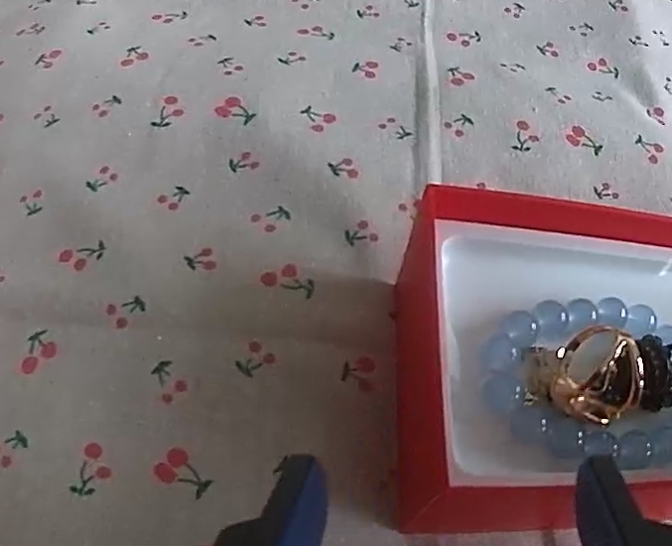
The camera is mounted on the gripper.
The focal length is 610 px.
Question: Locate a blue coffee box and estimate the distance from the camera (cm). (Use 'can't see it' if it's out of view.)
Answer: can't see it

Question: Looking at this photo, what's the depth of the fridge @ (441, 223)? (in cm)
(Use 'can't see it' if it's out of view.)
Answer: can't see it

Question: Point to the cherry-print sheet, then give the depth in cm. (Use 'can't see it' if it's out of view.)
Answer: (175, 141), 24.5 cm

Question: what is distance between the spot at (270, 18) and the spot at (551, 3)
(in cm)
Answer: around 16.1 cm

